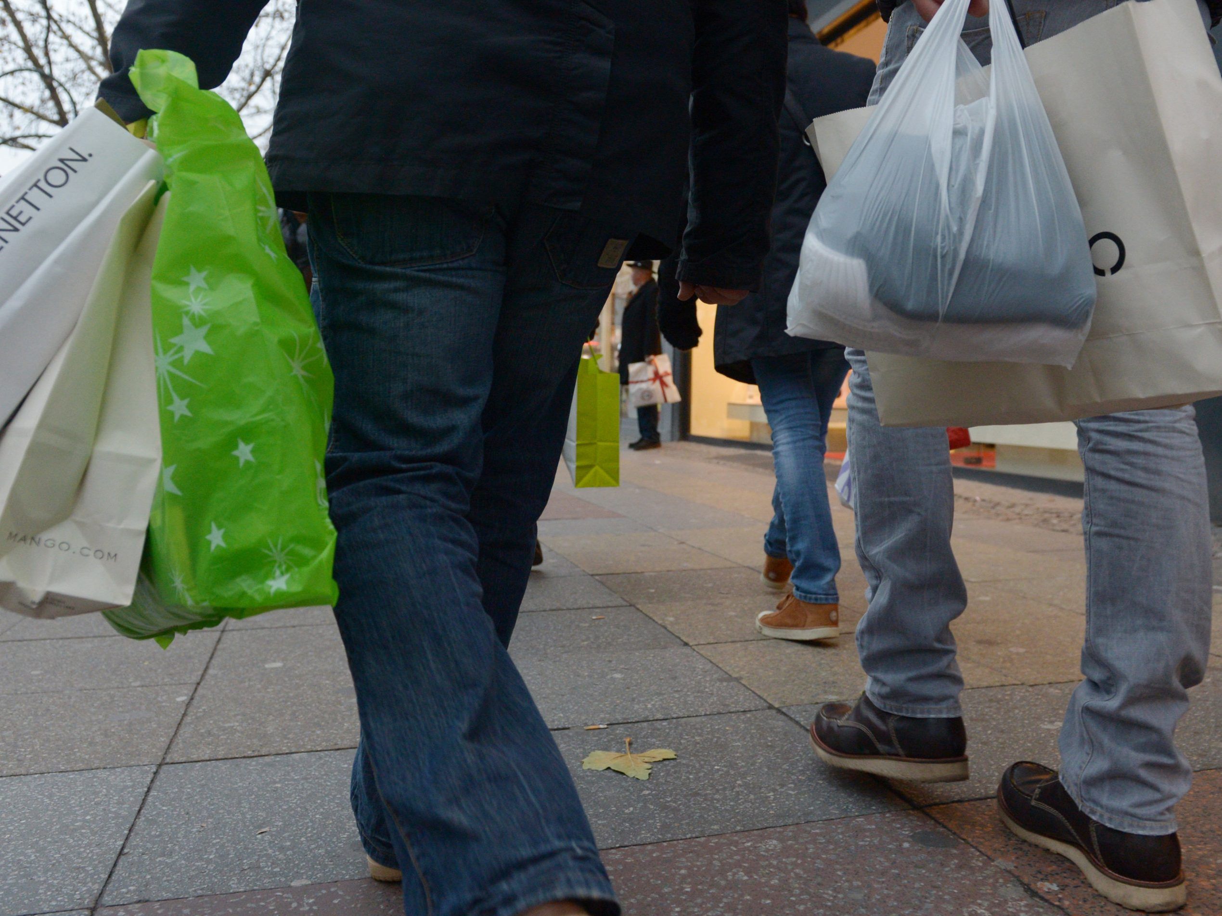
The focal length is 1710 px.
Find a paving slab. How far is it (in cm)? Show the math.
Location: (713, 781)
Endpoints: (573, 778), (898, 800)
Span in pixels = sqrt((898 - 573)**2 + (800 - 778)**2) = 326 px
Actual span ~ 55.3 cm
Distance = focal length * actual span / span in pixels = 1710 * 55.3 / 326 = 290.1 cm
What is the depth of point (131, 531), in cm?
196.0
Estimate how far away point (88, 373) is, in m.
1.990
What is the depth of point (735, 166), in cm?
252.2
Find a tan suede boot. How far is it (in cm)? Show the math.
Location: (799, 620)
Endpoints: (755, 620), (839, 620)
Span in pixels = 839 - 755 = 84 px
Actual span ~ 18.8 cm
Distance = focal length * actual span / span in pixels = 1710 * 18.8 / 84 = 382.7 cm
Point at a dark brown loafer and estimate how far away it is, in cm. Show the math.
Location: (890, 743)
Endpoints: (810, 728), (967, 757)
Span in pixels = sqrt((967 - 810)**2 + (757 - 728)**2) = 160 px
Actual span ~ 25.9 cm
Distance = focal length * actual span / span in pixels = 1710 * 25.9 / 160 = 276.8 cm
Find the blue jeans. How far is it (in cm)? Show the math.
Location: (1119, 595)
Endpoints: (848, 430), (1186, 701)
Span in pixels = sqrt((1186 - 848)**2 + (701 - 430)**2) = 433 px
Actual span ~ 64.7 cm
Distance = focal length * actual span / span in pixels = 1710 * 64.7 / 433 = 255.5 cm
